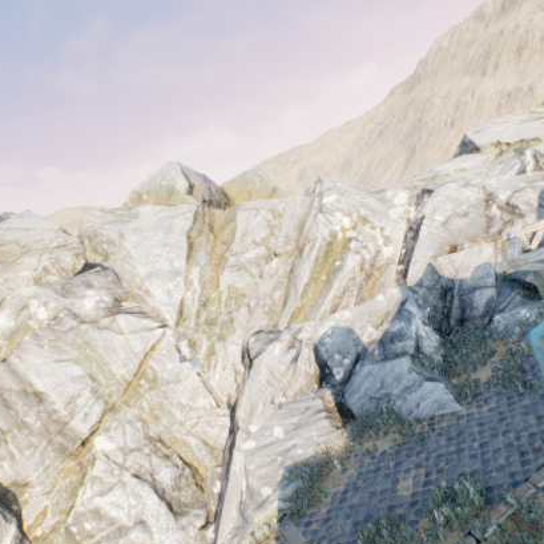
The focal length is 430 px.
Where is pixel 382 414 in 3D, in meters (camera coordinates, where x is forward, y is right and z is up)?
(11.79, 3.13, -3.96)

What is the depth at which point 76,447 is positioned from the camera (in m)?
19.7

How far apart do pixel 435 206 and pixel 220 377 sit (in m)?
12.1

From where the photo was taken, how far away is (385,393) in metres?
12.5

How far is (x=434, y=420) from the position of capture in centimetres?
1056

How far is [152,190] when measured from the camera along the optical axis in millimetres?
26128

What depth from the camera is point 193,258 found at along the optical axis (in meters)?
22.9

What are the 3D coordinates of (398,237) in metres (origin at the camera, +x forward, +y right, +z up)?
(17.30, 5.35, 1.47)

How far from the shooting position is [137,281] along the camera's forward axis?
22.1m

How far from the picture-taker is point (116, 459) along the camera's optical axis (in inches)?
751

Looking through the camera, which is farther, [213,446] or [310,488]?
[213,446]

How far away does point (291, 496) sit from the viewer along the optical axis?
34.3ft

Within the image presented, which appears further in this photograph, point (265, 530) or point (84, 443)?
point (84, 443)

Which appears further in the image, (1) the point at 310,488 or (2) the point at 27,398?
(2) the point at 27,398

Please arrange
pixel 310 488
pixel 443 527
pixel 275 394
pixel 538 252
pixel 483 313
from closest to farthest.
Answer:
pixel 443 527 < pixel 538 252 < pixel 310 488 < pixel 483 313 < pixel 275 394

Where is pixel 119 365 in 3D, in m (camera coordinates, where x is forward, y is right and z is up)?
(20.49, -6.79, -4.17)

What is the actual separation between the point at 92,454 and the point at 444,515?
52.8ft

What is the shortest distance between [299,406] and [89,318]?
1231 cm

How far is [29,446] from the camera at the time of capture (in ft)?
67.0

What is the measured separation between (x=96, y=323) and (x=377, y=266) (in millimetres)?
13327

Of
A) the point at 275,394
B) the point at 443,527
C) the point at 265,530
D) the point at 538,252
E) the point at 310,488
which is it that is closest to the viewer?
the point at 443,527

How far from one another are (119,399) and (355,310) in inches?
457

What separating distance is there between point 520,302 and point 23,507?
2172cm
